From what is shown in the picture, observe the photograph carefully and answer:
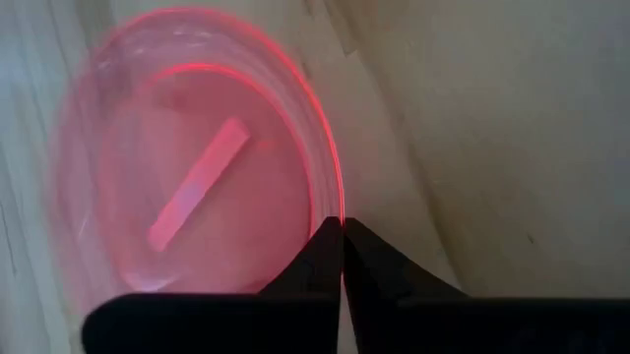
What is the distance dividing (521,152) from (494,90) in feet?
0.067

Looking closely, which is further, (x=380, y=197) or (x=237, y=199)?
(x=237, y=199)

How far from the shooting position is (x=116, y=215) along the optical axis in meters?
0.176

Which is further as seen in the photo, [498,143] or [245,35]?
[245,35]

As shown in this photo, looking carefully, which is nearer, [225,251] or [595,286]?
[595,286]

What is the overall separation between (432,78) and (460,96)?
11 mm

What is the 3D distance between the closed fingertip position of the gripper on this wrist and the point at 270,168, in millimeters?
44

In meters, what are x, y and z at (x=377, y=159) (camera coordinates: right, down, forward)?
(0.021, -0.007, 0.112)

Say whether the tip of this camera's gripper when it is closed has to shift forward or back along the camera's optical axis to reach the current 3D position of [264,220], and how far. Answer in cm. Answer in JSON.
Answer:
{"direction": "forward", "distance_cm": 2.5}

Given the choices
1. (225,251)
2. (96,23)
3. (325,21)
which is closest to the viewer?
(325,21)

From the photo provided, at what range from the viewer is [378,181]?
0.112 metres

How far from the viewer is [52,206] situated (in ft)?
0.665

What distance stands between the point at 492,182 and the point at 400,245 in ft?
0.116

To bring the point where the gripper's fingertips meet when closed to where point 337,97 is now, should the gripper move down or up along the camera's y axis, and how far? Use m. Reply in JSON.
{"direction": "up", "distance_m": 0.050}

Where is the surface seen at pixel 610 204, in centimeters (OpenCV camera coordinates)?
(7.9, 0.6, 8.5)

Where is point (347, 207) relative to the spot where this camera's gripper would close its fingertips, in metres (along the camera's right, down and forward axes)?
(0.001, -0.009, 0.007)

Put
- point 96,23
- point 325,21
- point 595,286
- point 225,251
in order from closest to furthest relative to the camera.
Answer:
point 595,286 < point 325,21 < point 225,251 < point 96,23

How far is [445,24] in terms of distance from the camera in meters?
0.102

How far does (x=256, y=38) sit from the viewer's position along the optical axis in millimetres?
133

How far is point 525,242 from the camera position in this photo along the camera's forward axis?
0.093m

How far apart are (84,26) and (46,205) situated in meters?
0.116

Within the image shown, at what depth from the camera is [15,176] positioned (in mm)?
223

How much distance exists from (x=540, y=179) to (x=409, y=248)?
0.044 metres

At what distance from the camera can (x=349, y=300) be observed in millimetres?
90

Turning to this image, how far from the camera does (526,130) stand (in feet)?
0.305

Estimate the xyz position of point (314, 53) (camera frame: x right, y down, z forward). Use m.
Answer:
(-0.001, -0.049, 0.122)

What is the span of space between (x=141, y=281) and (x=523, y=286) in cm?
17.2
